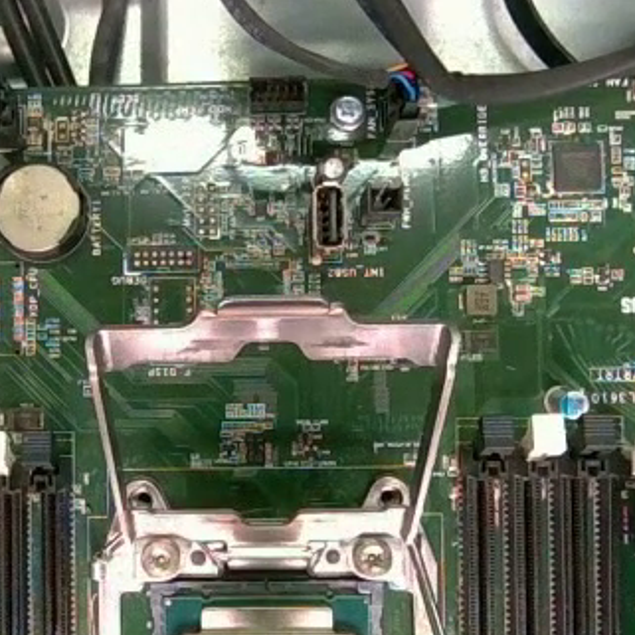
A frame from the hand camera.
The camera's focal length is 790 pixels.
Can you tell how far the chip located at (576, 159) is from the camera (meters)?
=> 0.18
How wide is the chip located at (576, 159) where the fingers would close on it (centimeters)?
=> 1
